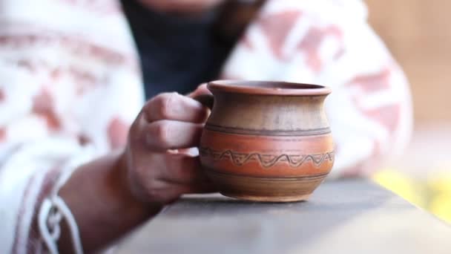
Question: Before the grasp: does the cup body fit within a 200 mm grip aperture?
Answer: Yes.

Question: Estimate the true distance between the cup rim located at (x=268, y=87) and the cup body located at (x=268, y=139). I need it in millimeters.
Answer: 73 mm.

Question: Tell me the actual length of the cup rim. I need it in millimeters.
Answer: 86 mm.

